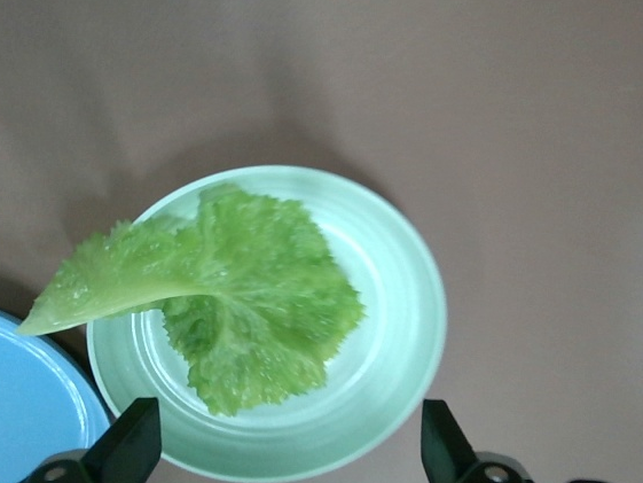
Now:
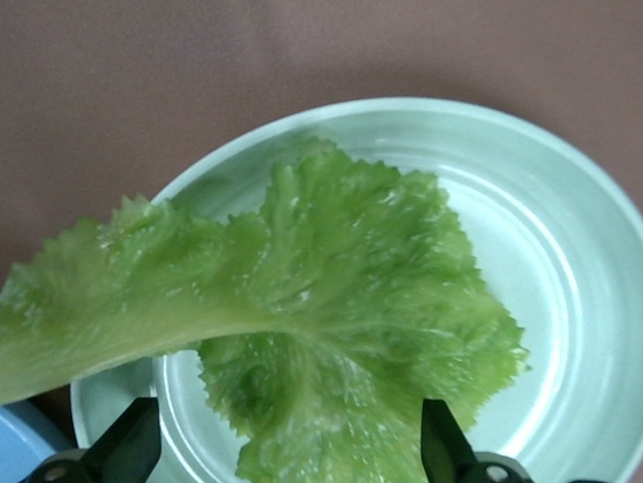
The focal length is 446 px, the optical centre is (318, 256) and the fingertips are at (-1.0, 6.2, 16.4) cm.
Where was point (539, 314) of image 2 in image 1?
[368, 284]
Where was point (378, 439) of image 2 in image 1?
[275, 362]
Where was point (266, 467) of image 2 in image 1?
[204, 376]
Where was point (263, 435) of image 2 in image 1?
[201, 357]
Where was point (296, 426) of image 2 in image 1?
[220, 350]
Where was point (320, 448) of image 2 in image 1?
[238, 367]
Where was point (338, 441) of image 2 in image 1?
[250, 364]
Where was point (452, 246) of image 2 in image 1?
[314, 243]
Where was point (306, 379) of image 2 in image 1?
[225, 322]
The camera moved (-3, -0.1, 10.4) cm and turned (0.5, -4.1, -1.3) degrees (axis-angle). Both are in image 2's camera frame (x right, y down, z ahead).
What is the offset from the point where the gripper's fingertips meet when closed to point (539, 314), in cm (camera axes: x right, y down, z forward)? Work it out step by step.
Match in image 1: (368, 284)
Lens distortion: small
Corrected for the turn = (368, 284) rotated by (-0.5, 4.1, 1.3) degrees = (400, 290)
Disparity in x = 400 - 539 = -139 px
Pixels from centre = 400 - 318 = 82 px
Depth = (focal length * move right - pixels from centre * move ahead) / disparity = (446 * (-3) - 82 * 10.4) / (-139) = (-1338 - 852.8) / (-139) = -2190.8 / (-139) = 15.8 cm
Right of the camera = (x - centre x) * depth / focal length = (539 - 318) * 15.8 / 446 = 7.8 cm
Down from the camera = (y - centre y) * depth / focal length = (314 - 256) * 15.8 / 446 = 2.1 cm
From the fingertips = (right, down, depth) - fingertips = (7.8, 2.1, 15.8) - (-1.0, 6.2, 16.4) = (8.8, -4.1, -0.6) cm
Would the fingertips close on that exact spot? no
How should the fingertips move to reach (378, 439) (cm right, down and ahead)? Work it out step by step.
Match in image 1: (275, 362)
Lens distortion: small
Corrected for the turn = (275, 362) rotated by (-0.5, 4.1, 1.3) degrees = (305, 365)
Disparity in y = 365 - 439 = -74 px
Pixels from centre = 365 - 256 = 109 px
Depth = (focal length * move down - pixels from centre * move ahead) / disparity = (446 * (-0.1) - 109 * 10.4) / (-74) = (-44.6 - 1133.6) / (-74) = -1178.2 / (-74) = 15.9 cm
Right of the camera = (x - centre x) * depth / focal length = (378 - 318) * 15.9 / 446 = 2.1 cm
Down from the camera = (y - centre y) * depth / focal length = (439 - 256) * 15.9 / 446 = 6.5 cm
From the fingertips = (right, down, depth) - fingertips = (2.1, 6.5, 15.9) - (-1.0, 6.2, 16.4) = (3.1, 0.3, -0.5) cm
Would the fingertips close on that exact spot? maybe
